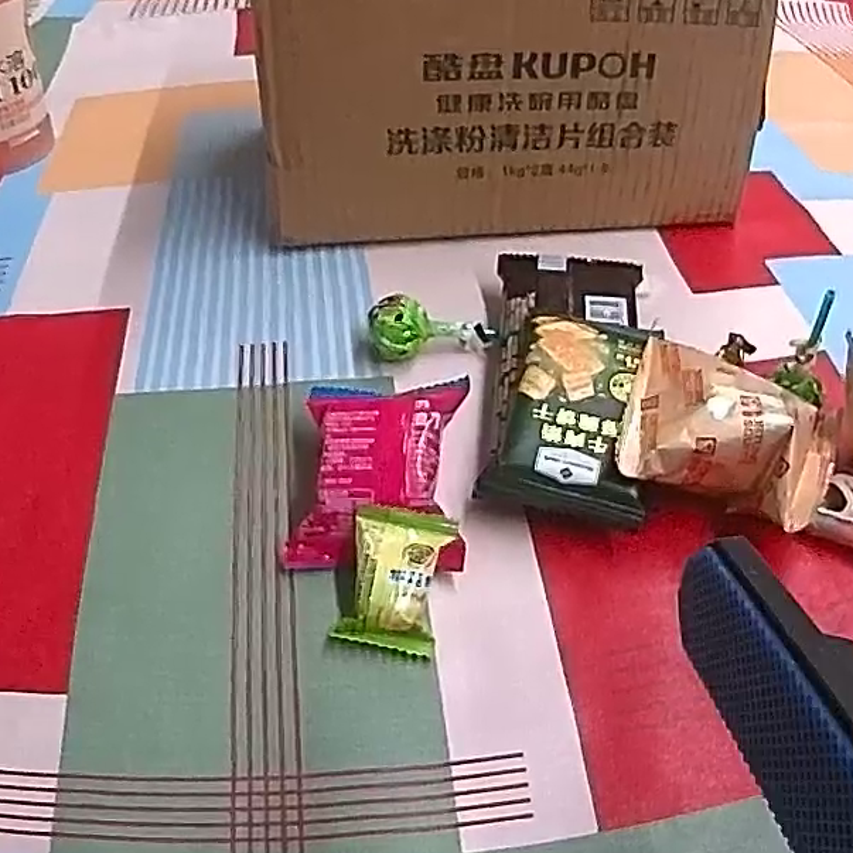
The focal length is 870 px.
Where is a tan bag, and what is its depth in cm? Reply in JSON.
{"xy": [712, 429], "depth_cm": 25.2}
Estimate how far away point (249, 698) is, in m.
0.23
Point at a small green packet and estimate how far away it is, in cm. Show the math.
Position in the image: (391, 576)
Opposite edges: (384, 648), (411, 510)
Size in pixels = sqrt((411 - 384)**2 + (648 - 510)**2) = 141 px
Actual size ~ 4.3 cm
Distance = focal length * actual size / size in pixels = 870 * 4.3 / 141 = 26.5 cm
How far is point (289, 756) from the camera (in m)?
0.22
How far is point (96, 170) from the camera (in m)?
0.49
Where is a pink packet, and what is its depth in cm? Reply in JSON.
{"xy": [364, 468], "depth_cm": 26.6}
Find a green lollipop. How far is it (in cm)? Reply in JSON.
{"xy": [398, 328], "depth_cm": 33.3}
